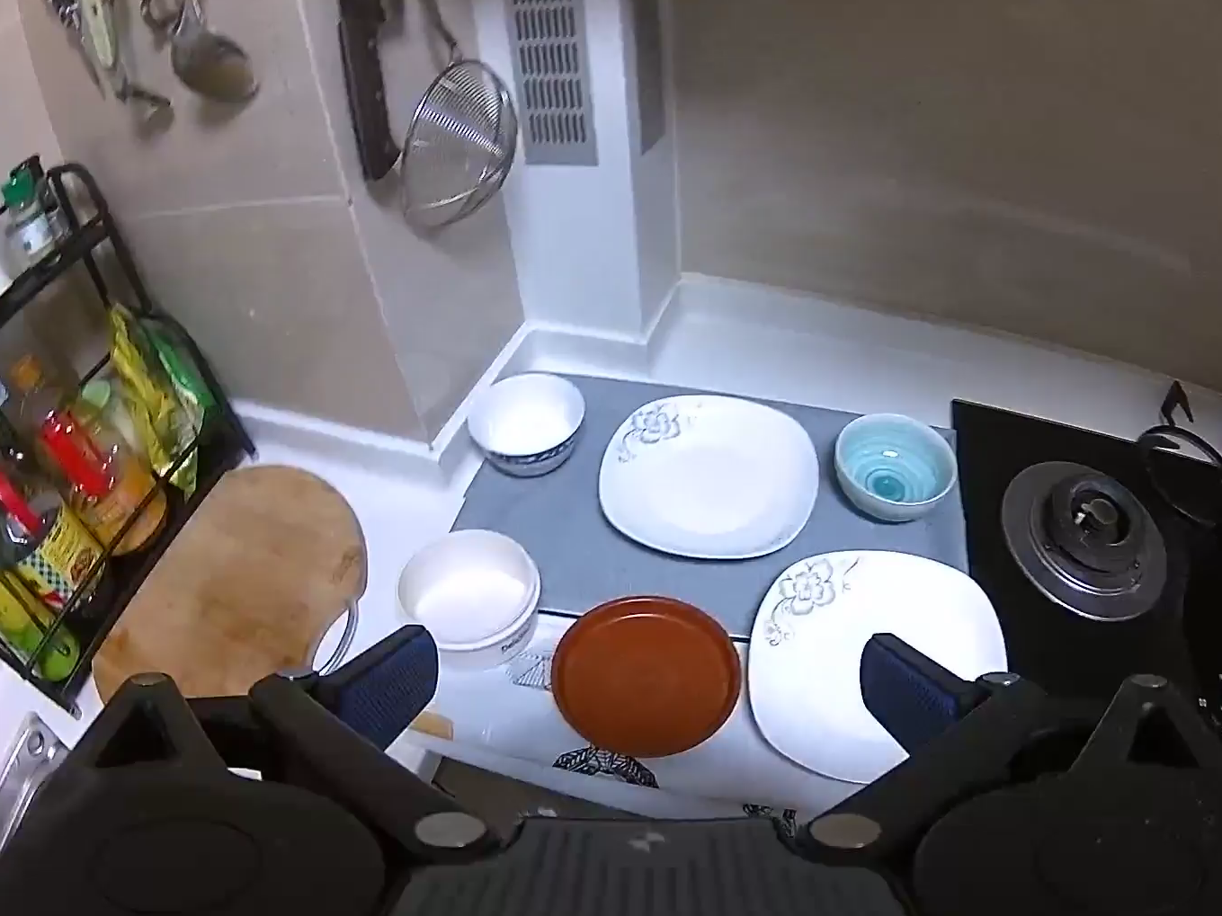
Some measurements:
Using depth, how far is the brown plate at pixel (644, 671) from the plain white bowl at pixel (474, 587)?
Answer:
Roughly 16.9 centimeters
Give the depth of the gas burner at pixel (1083, 538) relative to the camera.
Answer:
Roughly 55.5 centimeters
